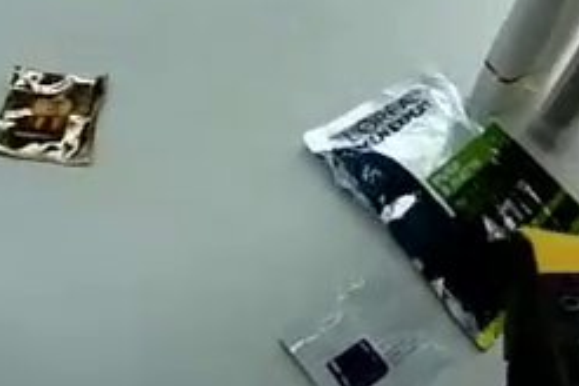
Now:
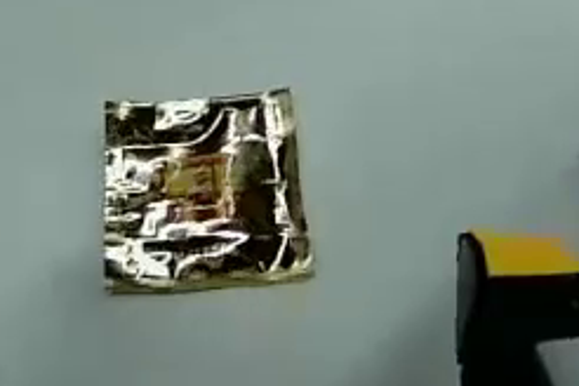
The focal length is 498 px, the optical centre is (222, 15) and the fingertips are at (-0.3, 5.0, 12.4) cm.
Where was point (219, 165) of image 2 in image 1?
[57, 105]
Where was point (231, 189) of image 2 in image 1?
[61, 118]
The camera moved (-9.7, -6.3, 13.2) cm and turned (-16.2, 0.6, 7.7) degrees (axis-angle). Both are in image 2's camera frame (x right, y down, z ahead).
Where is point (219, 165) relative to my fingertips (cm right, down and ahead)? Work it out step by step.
In image 1: (57, 105)
Lens distortion: small
Corrected for the turn = (57, 105) rotated by (16.2, -0.6, -7.7) degrees = (58, -15)
Parallax in y = -15 − 165 = -180 px
Pixels from centre = -15 − 15 = -30 px
Depth = (focal length × move down − pixels from centre × move ahead) ÷ parallax = (498 × (-6.3) − (-30) × 13.2) ÷ (-180) = (-3137.4 − (-396)) ÷ (-180) = -2741.4 ÷ (-180) = 15.2 cm
Right of the camera = (x − centre x) × depth ÷ focal length = (219 − 222) × 15.2 ÷ 498 = -0.1 cm
Down from the camera = (y − centre y) × depth ÷ focal length = (165 − 15) × 15.2 ÷ 498 = 4.6 cm
From the fingertips = (right, down, depth) − fingertips = (-0.1, 4.6, 15.2) − (-0.3, 5.0, 12.4) = (0.2, -0.4, 2.8) cm
Would closing now pinch that exact spot? no
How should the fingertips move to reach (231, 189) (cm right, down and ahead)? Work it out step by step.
In image 1: (61, 118)
Lens distortion: small
Corrected for the turn = (61, 118) rotated by (16.2, -0.6, -7.7) degrees = (65, -3)
Parallax in y = -3 − 189 = -192 px
Pixels from centre = -3 − 15 = -18 px
Depth = (focal length × move down − pixels from centre × move ahead) ÷ parallax = (498 × (-6.3) − (-18) × 13.2) ÷ (-192) = (-3137.4 − (-237.6)) ÷ (-192) = -2899.8 ÷ (-192) = 15.1 cm
Right of the camera ≈ 0.3 cm
Down from the camera ≈ 5.5 cm
From the fingertips = (right, down, depth) − fingertips = (0.3, 5.5, 15.1) − (-0.3, 5.0, 12.4) = (0.6, 0.5, 2.7) cm
Would closing now pinch that exact spot? no
